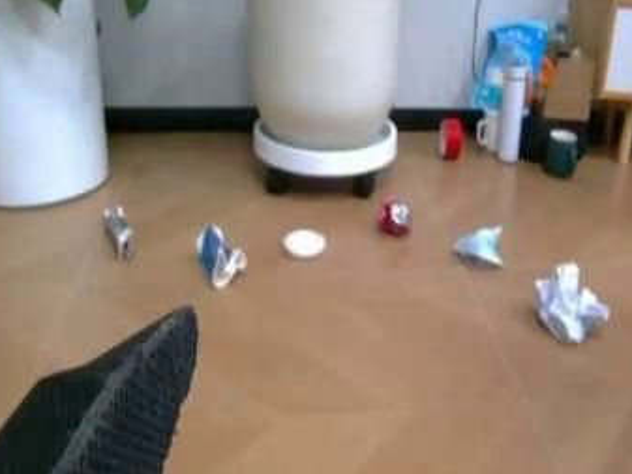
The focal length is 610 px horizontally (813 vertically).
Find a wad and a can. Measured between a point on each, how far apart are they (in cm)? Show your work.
Wad: pixel (569, 304), depth: about 110.8 cm
Can: pixel (394, 218), depth: about 137.5 cm
Offset across the image: about 35.3 cm
Depth offset = 137.5 - 110.8 = 26.7 cm
Total distance = sqrt(offset across the image^2 + depth offset^2) = sqrt(35.3^2 + 26.7^2) = 44.3 cm
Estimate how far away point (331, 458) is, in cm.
86.2
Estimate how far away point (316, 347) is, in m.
1.058
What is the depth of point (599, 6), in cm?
175.3
